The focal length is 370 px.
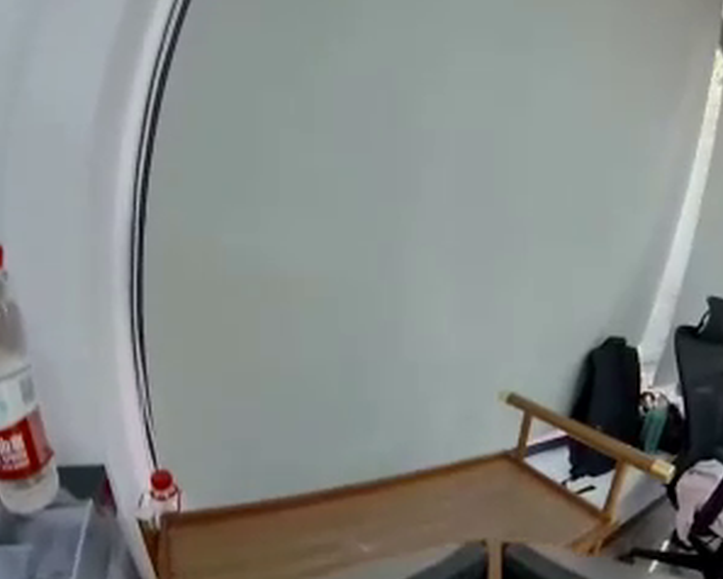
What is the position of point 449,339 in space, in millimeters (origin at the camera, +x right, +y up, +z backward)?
(203, -116, -852)

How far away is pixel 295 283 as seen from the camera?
2.255 feet

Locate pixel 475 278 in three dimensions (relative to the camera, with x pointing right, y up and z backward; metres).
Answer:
(0.266, 0.032, -0.853)

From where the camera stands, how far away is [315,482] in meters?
0.753

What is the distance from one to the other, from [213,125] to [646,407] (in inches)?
69.94

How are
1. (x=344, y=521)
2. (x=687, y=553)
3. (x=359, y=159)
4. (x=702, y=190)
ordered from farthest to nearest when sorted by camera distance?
(x=702, y=190) > (x=687, y=553) > (x=359, y=159) > (x=344, y=521)

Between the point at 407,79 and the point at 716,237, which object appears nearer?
the point at 407,79

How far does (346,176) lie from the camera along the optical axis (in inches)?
27.35

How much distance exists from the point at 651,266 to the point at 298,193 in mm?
1324

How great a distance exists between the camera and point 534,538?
1.437ft

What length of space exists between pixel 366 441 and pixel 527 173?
2.486 feet

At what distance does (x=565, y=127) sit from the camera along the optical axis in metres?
0.876

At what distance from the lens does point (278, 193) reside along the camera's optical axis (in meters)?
0.653

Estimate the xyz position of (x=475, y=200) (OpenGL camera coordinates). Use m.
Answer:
(0.249, 0.210, -0.817)

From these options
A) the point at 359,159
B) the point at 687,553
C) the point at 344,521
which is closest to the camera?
the point at 344,521

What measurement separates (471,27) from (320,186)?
485 millimetres

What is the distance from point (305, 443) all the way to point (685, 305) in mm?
1805

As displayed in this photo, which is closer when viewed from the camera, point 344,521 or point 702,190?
point 344,521

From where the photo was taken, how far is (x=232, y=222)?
631mm

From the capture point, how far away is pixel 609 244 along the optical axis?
102.8cm

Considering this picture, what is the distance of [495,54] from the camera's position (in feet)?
2.498

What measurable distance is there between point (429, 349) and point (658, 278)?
1141 millimetres
